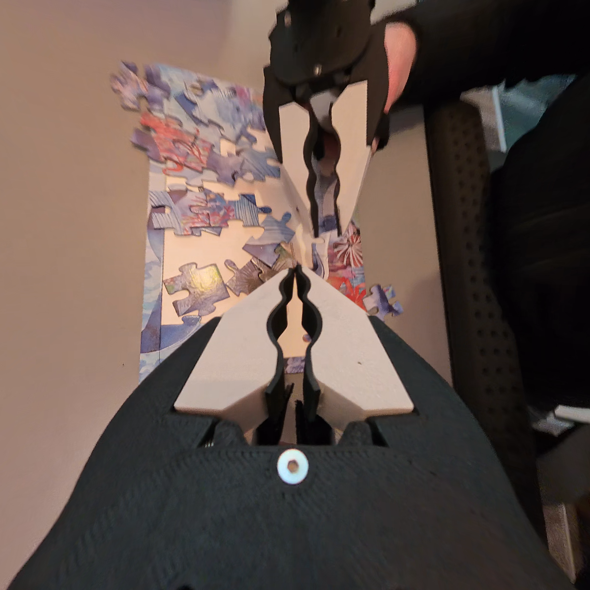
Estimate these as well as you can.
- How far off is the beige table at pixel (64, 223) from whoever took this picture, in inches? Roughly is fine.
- roughly 8 in
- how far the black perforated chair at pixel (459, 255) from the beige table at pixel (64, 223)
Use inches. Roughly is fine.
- roughly 16 in
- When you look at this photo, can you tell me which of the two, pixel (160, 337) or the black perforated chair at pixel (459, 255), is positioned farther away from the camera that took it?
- the black perforated chair at pixel (459, 255)
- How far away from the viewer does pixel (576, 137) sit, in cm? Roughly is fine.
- roughly 25 cm
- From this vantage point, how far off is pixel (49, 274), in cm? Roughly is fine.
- roughly 19 cm
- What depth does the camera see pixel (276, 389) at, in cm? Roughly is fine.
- roughly 7 cm
